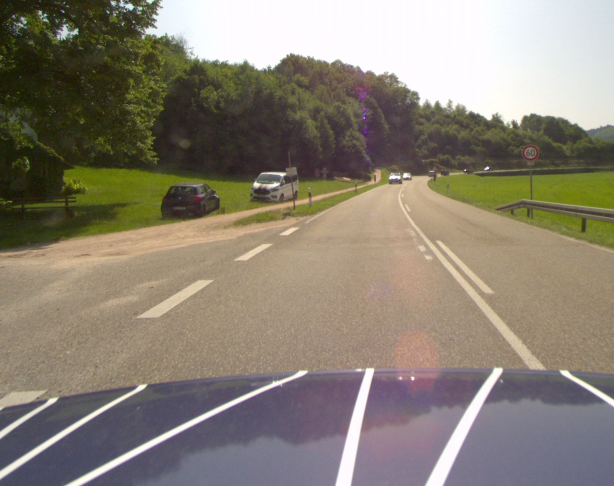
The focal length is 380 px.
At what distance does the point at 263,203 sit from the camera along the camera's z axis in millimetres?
24375

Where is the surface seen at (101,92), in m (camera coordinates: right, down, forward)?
(-8.22, -6.19, 16.28)

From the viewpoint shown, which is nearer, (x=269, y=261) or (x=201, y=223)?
(x=269, y=261)

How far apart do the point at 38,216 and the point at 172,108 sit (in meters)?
43.9

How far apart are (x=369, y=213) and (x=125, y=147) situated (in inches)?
460

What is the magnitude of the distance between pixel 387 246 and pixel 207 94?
49.2m

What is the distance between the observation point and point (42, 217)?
682 inches

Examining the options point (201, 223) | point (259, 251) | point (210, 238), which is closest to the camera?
point (259, 251)

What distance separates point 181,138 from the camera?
57065 millimetres

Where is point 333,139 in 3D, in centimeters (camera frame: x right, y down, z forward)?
(492, -1834, 6559)

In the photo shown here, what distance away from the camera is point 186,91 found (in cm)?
5403

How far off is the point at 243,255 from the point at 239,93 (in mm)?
47892

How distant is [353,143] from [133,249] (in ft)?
211

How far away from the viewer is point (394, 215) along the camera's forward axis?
1551 centimetres

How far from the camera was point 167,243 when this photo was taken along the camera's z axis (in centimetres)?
1178

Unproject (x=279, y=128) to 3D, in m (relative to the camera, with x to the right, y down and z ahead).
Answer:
(-3.85, -16.99, 55.65)

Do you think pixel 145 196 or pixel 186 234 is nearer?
pixel 186 234

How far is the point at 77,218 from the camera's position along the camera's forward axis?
17540 mm

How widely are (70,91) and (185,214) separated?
7418 millimetres

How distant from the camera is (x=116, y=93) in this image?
17468 millimetres

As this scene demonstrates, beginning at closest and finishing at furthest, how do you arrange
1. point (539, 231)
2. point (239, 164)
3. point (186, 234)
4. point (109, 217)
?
1. point (539, 231)
2. point (186, 234)
3. point (109, 217)
4. point (239, 164)

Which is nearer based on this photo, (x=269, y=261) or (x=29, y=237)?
(x=269, y=261)

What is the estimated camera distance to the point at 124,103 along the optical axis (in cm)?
1813
